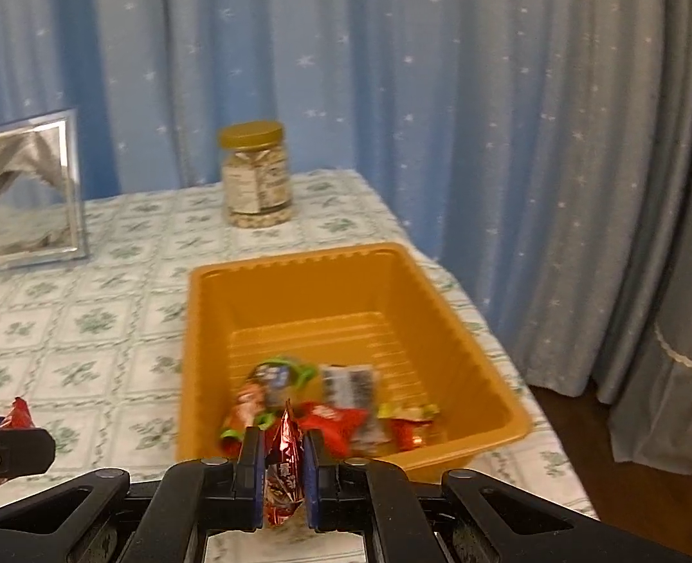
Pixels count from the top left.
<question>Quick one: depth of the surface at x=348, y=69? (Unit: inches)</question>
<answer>about 32.5 inches</answer>
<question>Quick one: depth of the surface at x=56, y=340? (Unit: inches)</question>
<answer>about 17.5 inches</answer>
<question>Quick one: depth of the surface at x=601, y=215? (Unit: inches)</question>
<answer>about 44.9 inches</answer>
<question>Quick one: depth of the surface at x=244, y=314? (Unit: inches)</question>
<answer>about 18.2 inches</answer>
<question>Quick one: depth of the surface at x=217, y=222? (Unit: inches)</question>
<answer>about 27.3 inches</answer>
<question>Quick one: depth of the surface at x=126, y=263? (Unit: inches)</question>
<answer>about 23.3 inches</answer>
